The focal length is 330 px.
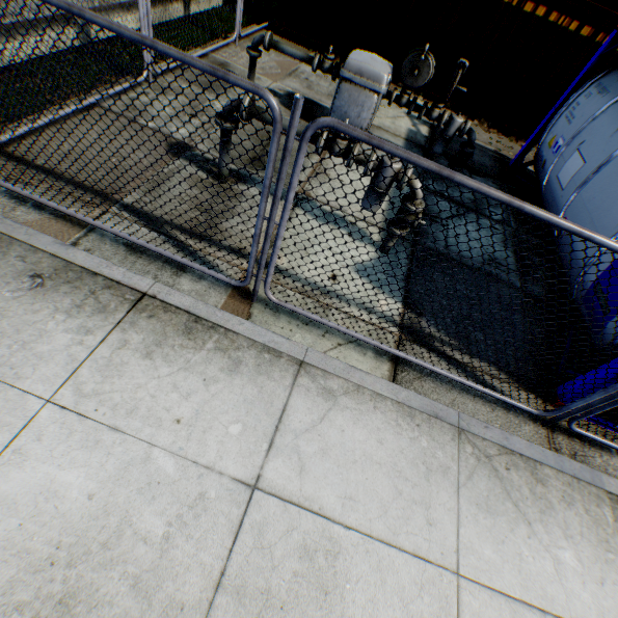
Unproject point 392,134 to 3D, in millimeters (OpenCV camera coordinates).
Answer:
(1980, -4148, 8017)

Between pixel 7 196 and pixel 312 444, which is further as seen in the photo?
pixel 7 196

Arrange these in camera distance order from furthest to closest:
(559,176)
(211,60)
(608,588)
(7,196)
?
(211,60)
(559,176)
(7,196)
(608,588)

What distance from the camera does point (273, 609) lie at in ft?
7.64

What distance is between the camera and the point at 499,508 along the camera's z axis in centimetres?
322

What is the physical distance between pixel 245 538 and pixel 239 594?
0.33 m

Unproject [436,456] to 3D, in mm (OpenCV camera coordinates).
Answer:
(1302, 1505, 3372)

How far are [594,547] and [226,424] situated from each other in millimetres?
3781

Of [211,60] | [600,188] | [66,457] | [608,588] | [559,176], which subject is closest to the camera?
[66,457]

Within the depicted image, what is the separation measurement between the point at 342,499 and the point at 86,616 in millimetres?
1916

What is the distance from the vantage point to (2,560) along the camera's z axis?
211cm

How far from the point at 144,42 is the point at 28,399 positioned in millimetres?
2842

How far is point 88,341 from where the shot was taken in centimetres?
312

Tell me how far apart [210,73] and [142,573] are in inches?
136

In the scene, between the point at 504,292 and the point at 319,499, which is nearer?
the point at 319,499

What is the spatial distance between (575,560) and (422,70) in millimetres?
7458

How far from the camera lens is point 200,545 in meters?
2.43

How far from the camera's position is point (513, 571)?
291 cm

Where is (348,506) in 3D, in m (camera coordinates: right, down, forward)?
(0.34, 1.72, 2.87)

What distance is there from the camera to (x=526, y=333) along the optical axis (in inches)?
194

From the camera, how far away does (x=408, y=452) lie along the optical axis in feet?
10.9

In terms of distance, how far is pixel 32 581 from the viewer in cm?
209

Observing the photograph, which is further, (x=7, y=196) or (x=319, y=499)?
(x=7, y=196)
